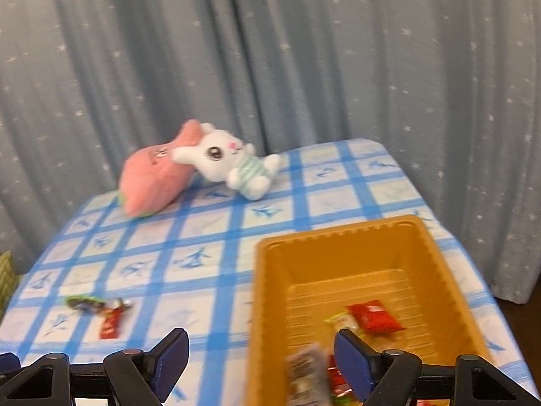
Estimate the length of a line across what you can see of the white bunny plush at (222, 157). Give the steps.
True span ≈ 15.8 cm
Endpoints: (194, 144), (272, 181)
Apparent span = √((272 − 194)² + (181 − 144)²) = 86 px
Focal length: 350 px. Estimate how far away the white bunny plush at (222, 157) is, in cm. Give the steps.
Depth = focal length × true span ÷ apparent span = 350 × 15.8 ÷ 86 = 64.3 cm
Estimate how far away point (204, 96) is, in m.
0.735
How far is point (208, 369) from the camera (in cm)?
37.8
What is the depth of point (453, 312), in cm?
29.3
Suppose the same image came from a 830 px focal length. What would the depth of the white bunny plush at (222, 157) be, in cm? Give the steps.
Depth = focal length × true span ÷ apparent span = 830 × 15.8 ÷ 86 = 152.5 cm
